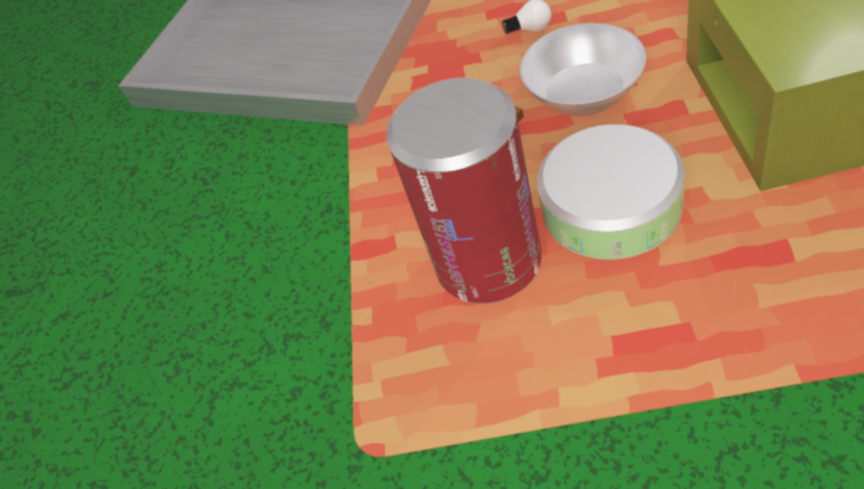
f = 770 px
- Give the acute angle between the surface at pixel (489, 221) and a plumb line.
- Approximately 0°
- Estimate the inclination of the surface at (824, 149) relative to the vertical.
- Approximately 0°
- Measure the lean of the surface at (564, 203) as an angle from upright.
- Approximately 89°
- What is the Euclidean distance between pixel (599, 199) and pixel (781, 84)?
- Approximately 11.2 cm
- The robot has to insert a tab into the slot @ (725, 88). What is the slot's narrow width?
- Approximately 3.7 cm
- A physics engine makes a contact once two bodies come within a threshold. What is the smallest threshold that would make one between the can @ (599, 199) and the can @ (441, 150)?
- Approximately 0.8 cm
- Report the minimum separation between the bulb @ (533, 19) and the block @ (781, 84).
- Approximately 11.0 cm
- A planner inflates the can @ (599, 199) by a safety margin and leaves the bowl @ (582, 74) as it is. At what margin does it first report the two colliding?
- Approximately 2.6 cm
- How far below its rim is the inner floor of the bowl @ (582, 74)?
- Approximately 2.3 cm
